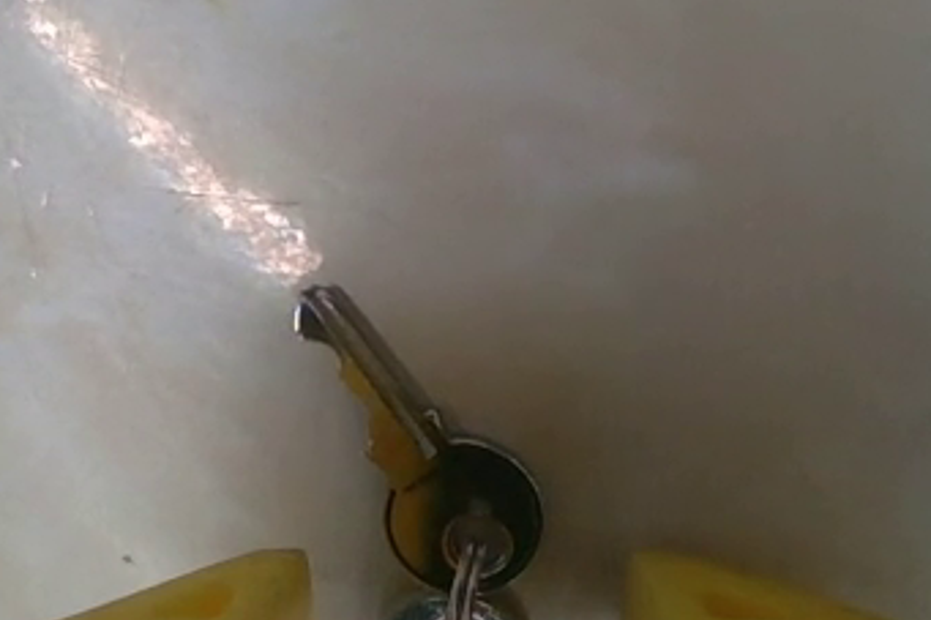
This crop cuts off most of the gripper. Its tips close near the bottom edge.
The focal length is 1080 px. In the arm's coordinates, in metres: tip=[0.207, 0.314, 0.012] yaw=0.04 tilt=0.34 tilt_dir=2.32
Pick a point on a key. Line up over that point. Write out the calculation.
Key: at (451, 484)
Where the gripper would land: (469, 603)
Error right in the picture ≈ -0.002 m
Error up in the picture ≈ 0.010 m
Picture right, in the arm's axes = (cos(yaw), sin(yaw)) = (cos(0.04), sin(0.04)) = (0.999, 0.040)
Picture up, in the arm's axes = (-sin(yaw), cos(yaw)) = (-0.040, 0.999)
Move = error right × picture right + error up × picture up = -0.002 × (0.999, 0.040) + 0.010 × (-0.040, 0.999) = (-0.002, 0.010) m
New position = tip + move = (0.207, 0.314) + (-0.002, 0.010) = (0.205, 0.324) m
Length of the move = √((-0.002)² + 0.010²) = 0.010 m
Already lined up (within 0.02 m)? 0.010 < 0.02, so yes
